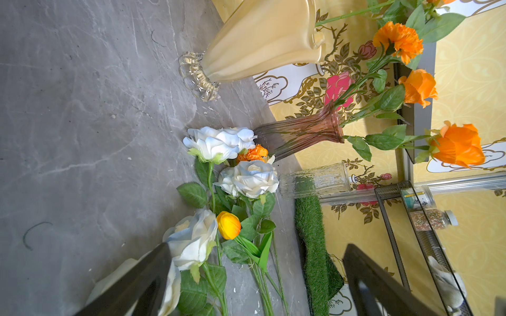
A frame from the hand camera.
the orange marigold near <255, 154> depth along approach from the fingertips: 10.7 inches.
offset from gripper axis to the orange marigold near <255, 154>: Right 0.1 inches and down 3.3 inches.
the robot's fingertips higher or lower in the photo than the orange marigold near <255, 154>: Lower.
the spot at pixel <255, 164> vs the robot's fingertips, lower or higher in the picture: Higher.
